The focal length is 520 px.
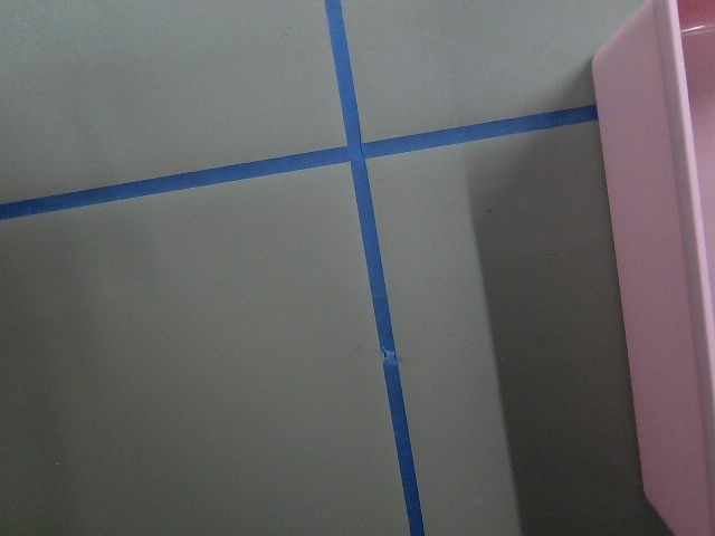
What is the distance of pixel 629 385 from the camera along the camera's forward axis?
1.128 feet

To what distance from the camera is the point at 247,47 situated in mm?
325

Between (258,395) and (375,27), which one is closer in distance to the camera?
(375,27)

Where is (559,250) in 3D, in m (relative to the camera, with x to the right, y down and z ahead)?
(0.130, -0.013, 0.335)

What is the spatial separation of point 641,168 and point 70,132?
341mm

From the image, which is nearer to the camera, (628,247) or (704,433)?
(704,433)

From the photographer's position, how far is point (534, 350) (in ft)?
1.124

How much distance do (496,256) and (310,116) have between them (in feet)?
0.489

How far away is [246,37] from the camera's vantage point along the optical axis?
324mm

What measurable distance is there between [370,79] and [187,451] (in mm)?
275

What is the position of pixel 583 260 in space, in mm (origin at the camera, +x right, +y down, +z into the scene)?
(146, -7, 335)

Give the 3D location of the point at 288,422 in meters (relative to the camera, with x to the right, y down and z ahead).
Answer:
(-0.047, 0.103, 0.351)

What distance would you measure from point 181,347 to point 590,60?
320mm

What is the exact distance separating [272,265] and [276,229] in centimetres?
2.4

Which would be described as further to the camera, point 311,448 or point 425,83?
point 311,448

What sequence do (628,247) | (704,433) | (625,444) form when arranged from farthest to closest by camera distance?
(625,444) → (628,247) → (704,433)

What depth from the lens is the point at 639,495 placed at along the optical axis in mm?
352

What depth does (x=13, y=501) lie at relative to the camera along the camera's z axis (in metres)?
0.362

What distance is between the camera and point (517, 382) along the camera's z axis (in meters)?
0.345

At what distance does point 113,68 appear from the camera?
1.075 feet

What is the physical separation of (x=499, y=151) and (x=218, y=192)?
0.596 feet

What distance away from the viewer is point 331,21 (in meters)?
0.322

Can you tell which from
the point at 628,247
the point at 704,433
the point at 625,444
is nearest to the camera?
the point at 704,433
